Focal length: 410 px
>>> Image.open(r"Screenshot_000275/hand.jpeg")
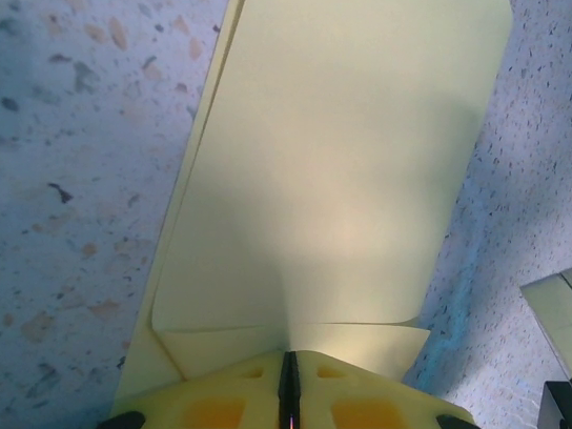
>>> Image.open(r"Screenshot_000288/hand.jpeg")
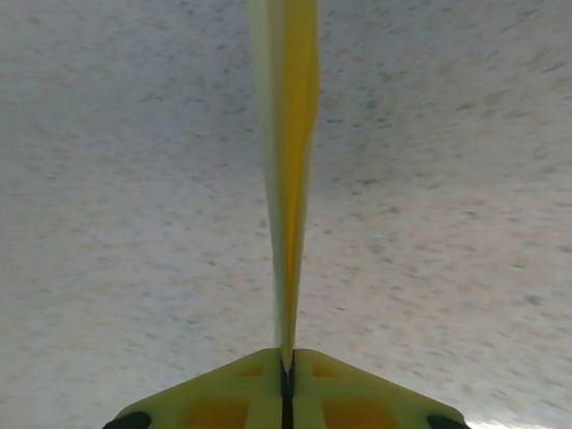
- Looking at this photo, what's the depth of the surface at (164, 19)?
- 25.5 centimeters
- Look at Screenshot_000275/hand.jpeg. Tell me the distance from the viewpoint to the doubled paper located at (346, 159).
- 9.1 centimeters
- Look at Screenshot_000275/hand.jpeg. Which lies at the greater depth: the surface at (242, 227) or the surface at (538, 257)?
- The surface at (538, 257)
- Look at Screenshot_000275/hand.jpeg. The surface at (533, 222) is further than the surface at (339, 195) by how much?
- 10.2 centimeters
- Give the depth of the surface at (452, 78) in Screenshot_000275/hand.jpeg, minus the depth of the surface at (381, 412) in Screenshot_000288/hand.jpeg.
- 4.5 centimeters
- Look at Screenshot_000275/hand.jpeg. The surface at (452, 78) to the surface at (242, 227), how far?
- 7.6 centimeters
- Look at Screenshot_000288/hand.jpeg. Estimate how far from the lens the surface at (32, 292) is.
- 30.3 centimeters
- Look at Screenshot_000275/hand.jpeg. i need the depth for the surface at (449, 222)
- 13.3 centimeters
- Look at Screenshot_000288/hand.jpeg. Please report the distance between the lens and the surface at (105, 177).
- 27.4 centimeters
